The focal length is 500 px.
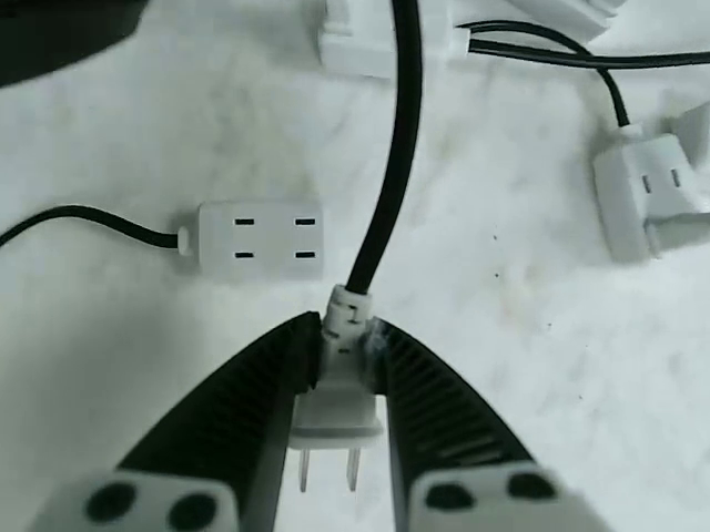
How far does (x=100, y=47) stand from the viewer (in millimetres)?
195

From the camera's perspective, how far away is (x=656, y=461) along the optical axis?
0.199 m

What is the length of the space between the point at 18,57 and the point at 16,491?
15.9cm

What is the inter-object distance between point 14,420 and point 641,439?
0.783 feet

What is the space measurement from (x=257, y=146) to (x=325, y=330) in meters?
0.101

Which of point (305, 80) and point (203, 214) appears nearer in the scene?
point (203, 214)

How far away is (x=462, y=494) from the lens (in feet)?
0.249

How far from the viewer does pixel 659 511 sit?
198mm

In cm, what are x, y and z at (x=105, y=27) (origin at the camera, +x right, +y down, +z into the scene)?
(-9.8, -9.0, 18.9)

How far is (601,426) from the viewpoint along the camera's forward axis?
19.8 centimetres

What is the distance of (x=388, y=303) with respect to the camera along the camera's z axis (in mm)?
196

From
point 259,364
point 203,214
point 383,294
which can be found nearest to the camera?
point 259,364

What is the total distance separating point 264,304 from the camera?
193 millimetres

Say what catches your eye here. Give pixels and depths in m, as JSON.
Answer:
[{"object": "white two-prong plug", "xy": [332, 408], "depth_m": 0.128}, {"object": "white outlet socket", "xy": [261, 237], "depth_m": 0.176}]

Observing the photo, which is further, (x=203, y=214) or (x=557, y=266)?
(x=557, y=266)

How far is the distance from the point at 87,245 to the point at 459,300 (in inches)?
5.69

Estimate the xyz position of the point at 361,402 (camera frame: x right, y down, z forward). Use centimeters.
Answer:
(-0.1, 3.5, 12.9)

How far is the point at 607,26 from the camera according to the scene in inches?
7.58
